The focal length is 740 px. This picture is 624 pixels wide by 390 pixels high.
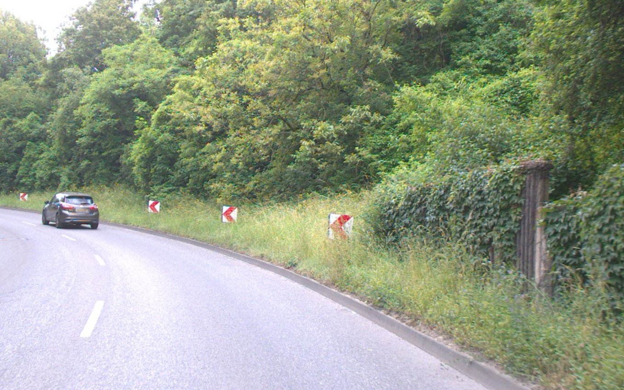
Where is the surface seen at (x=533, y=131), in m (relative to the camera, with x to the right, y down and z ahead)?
(3.26, -0.89, 11.10)

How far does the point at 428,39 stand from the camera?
2783cm

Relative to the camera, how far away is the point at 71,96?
48308 millimetres

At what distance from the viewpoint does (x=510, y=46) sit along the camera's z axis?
23.4 metres

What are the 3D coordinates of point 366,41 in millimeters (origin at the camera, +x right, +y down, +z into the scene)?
(1834, -4939, 25252)

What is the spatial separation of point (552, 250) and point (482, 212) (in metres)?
1.71

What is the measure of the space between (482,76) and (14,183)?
42.8 meters

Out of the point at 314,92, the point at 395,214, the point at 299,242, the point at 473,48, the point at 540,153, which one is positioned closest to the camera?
the point at 540,153

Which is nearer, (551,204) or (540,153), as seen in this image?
(551,204)

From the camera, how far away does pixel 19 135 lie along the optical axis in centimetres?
5612

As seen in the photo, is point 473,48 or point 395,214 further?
point 473,48

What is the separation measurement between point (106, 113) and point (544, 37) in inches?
1505

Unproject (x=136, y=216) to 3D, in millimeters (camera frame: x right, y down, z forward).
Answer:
(-8321, 953, 34822)

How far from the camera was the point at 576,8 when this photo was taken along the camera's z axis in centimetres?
847

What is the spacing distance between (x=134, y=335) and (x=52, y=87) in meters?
52.4

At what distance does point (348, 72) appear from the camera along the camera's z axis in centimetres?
2540

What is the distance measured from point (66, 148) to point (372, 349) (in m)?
46.6

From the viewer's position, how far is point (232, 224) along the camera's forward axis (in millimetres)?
21243

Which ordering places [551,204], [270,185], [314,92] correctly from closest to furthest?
[551,204]
[314,92]
[270,185]

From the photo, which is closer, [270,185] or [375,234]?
[375,234]

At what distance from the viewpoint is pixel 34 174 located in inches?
2118

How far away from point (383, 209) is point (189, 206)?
2102 centimetres

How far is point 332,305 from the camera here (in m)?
11.2
